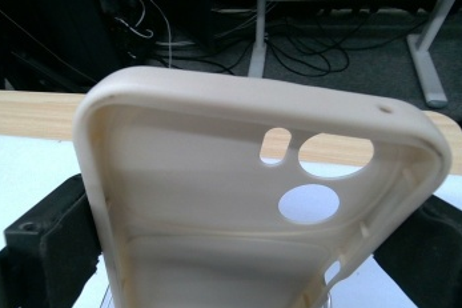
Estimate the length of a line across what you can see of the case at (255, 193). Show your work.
Actual span: about 8.1 cm
Opposite edges: (87, 193), (430, 193)
Span in pixels = 430 - 87 = 343 px
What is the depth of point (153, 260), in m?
0.095
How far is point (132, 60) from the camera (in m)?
1.323
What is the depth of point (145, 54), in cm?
138.2
